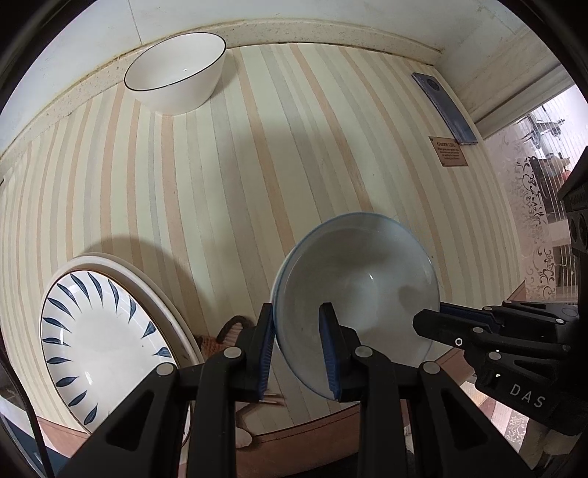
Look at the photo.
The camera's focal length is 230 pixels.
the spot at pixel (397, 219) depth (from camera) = 8.6 in
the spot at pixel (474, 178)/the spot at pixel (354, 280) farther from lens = The spot at pixel (474, 178)
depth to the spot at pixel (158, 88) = 5.2 in
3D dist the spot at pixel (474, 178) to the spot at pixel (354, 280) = 11.5 in
